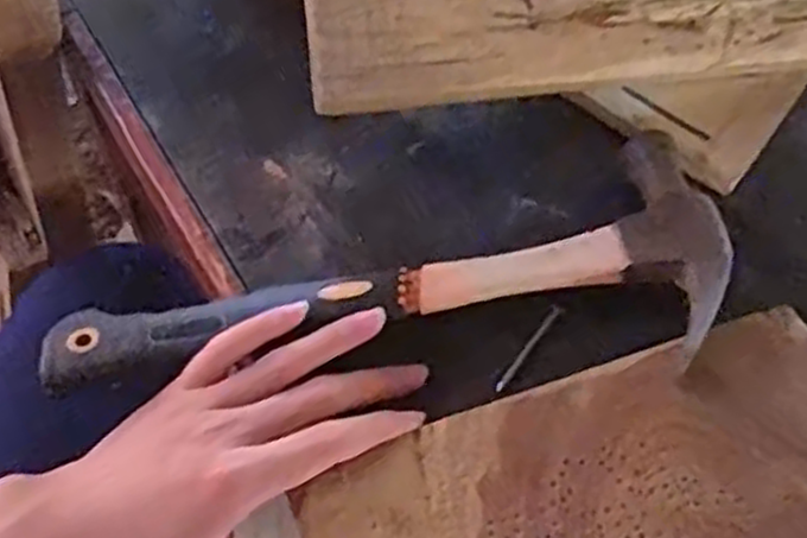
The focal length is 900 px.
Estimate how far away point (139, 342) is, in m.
0.428
